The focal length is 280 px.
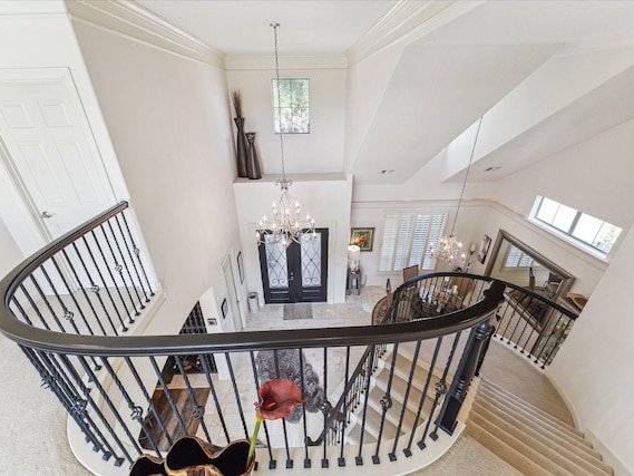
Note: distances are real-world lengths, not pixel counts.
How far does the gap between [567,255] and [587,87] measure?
2922 millimetres

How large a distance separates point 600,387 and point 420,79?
3.23 m

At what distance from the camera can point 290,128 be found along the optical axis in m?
5.69

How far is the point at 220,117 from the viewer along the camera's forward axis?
4765mm

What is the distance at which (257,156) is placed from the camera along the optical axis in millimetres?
5842

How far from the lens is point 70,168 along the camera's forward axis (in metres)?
2.29

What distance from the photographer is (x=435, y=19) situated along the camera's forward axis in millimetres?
2162

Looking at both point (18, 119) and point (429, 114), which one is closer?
point (18, 119)

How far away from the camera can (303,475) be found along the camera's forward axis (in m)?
1.39

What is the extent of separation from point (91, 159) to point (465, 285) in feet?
23.7

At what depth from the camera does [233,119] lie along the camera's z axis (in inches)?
215

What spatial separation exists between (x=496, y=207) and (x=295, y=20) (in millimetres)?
5888

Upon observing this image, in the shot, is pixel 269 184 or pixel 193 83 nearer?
pixel 193 83

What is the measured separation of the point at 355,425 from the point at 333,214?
146 inches

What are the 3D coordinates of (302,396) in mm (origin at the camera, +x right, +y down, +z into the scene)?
(-57, 590, 1057)

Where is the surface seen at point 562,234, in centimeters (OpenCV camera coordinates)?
(418, -6, 504)

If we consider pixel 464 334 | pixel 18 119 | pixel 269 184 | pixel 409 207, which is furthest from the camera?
pixel 409 207

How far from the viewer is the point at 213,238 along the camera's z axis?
432 centimetres

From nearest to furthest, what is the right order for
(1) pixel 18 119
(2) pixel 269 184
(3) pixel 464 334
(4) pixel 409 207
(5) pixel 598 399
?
(1) pixel 18 119
(5) pixel 598 399
(3) pixel 464 334
(2) pixel 269 184
(4) pixel 409 207

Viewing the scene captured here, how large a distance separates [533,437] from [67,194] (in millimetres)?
4245

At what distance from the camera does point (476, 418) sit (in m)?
2.00

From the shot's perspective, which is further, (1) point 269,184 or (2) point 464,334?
(1) point 269,184

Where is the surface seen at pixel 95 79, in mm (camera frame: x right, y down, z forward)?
(-1590, -1131, 1967)
